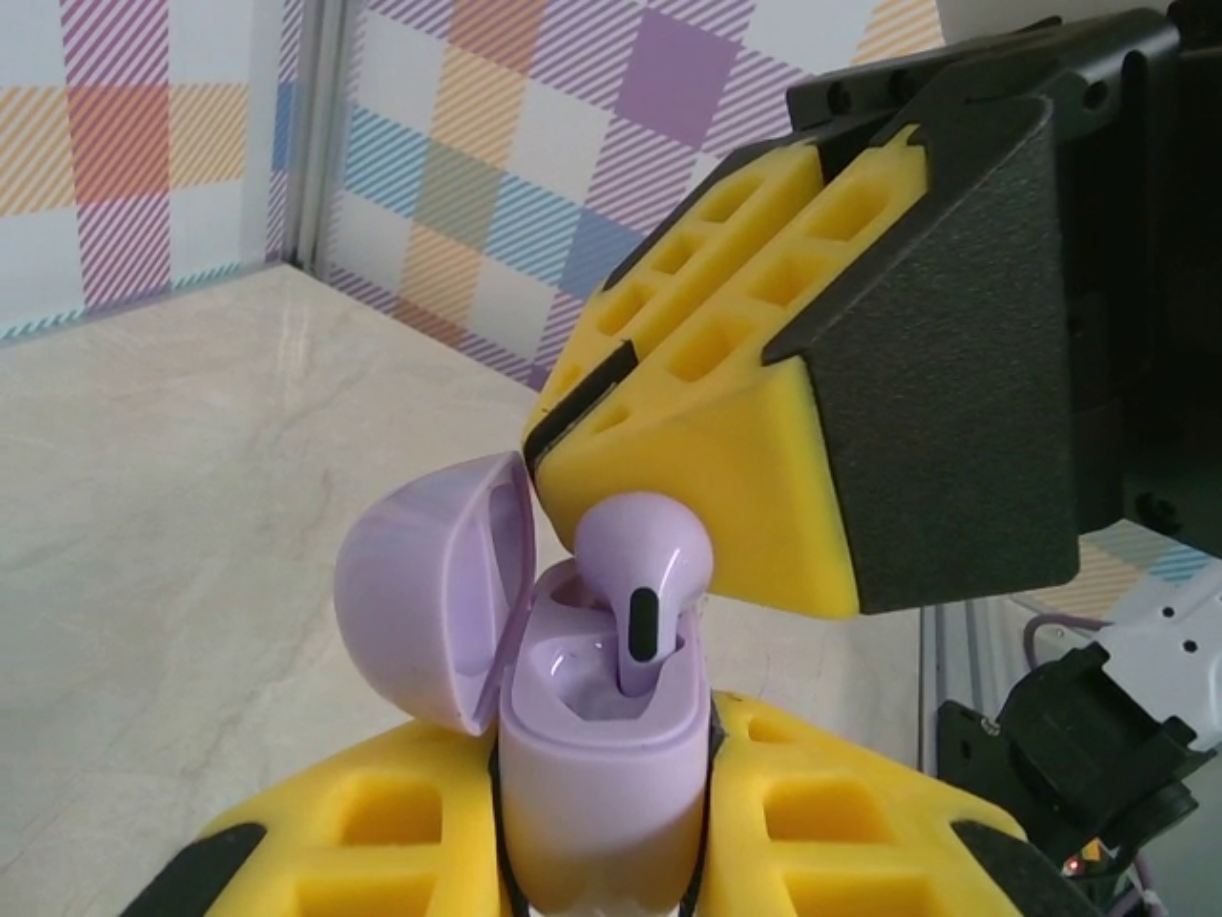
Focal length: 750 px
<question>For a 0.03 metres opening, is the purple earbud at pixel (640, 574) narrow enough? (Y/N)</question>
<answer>Y</answer>
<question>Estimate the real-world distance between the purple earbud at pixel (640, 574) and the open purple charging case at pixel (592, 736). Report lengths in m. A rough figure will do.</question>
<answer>0.02</answer>
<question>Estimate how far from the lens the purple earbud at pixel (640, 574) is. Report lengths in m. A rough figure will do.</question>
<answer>0.08</answer>
